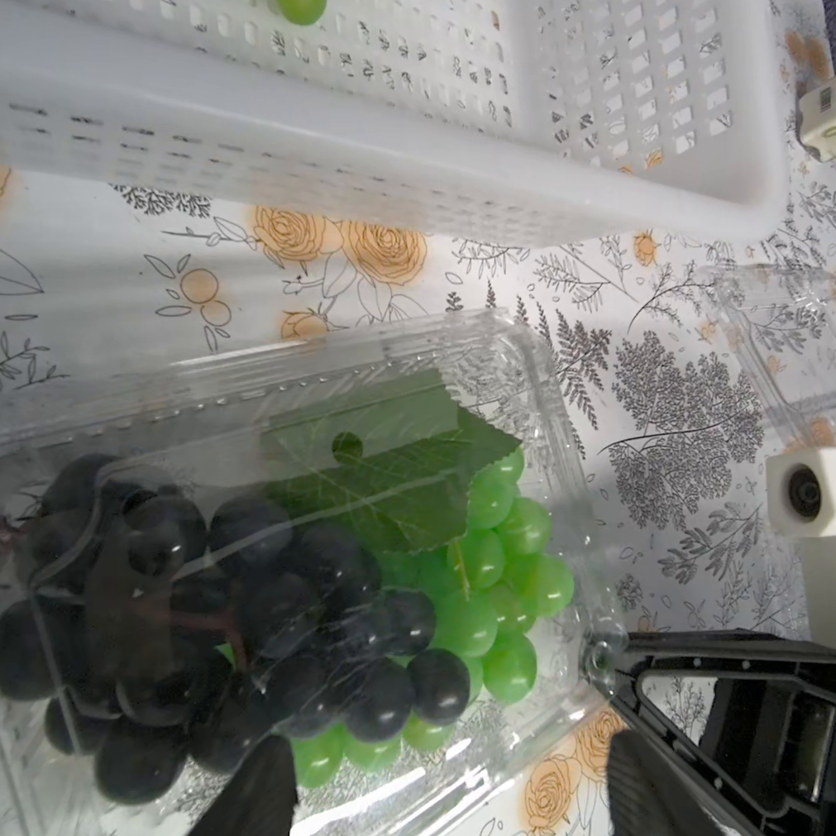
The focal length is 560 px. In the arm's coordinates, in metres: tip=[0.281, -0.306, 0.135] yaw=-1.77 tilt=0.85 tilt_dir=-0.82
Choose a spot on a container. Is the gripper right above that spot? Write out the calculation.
Container: at (223, 424)
Where the gripper would land: (329, 694)
Error right in the image ≈ -0.016 m
Error up in the image ≈ 0.073 m
Image right, in the arm's axes = (cos(yaw), sin(yaw)) = (cos(-1.77), sin(-1.77)) = (-0.198, -0.980)
Image up, in the arm's axes = (-sin(yaw), cos(yaw)) = (0.980, -0.198)
Move = error right × image right + error up × image up = -0.016 × (-0.198, -0.980) + 0.073 × (0.980, -0.198) = (0.075, 0.001) m
New position = tip + move = (0.281, -0.306) + (0.075, 0.001) = (0.356, -0.305) m
Distance to move = √(0.075² + 0.001²) = 0.075 m
Lined up (within 0.02 m)? 0.075 ≥ 0.02, so no
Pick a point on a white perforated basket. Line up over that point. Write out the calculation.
White perforated basket: at (471, 93)
Where the gripper would land: (329, 694)
Error right in the image ≈ 0.084 m
Error up in the image ≈ 0.234 m
Image right, in the arm's axes = (cos(yaw), sin(yaw)) = (cos(-1.77), sin(-1.77)) = (-0.198, -0.980)
Image up, in the arm's axes = (-sin(yaw), cos(yaw)) = (0.980, -0.198)
Move = error right × image right + error up × image up = 0.084 × (-0.198, -0.980) + 0.234 × (0.980, -0.198) = (0.213, -0.129) m
New position = tip + move = (0.281, -0.306) + (0.213, -0.129) = (0.494, -0.435) m
Distance to move = √(0.213² + (-0.129)²) = 0.249 m
Lined up before the move (within 0.02 m)? 0.249 ≥ 0.02, so no
